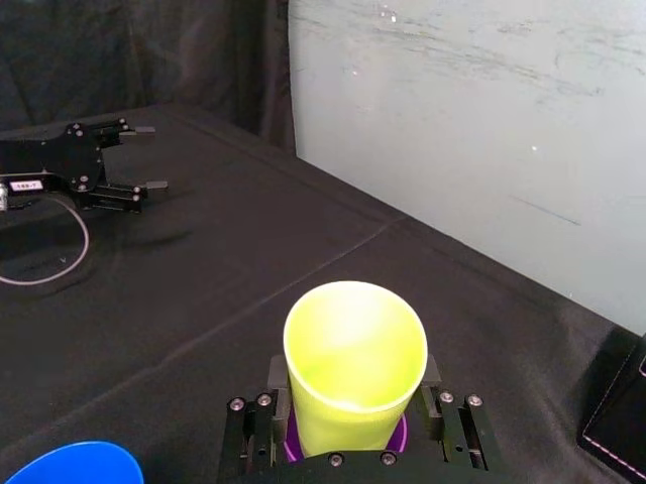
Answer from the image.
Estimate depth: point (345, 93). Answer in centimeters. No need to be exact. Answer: 88 centimeters.
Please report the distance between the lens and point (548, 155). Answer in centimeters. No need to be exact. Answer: 61 centimeters.
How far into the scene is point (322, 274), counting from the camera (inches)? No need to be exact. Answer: 16 inches.
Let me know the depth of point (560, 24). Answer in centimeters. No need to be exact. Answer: 54 centimeters.
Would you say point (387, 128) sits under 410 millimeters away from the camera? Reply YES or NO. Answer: NO.
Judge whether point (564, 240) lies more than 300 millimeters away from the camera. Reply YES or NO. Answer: YES.
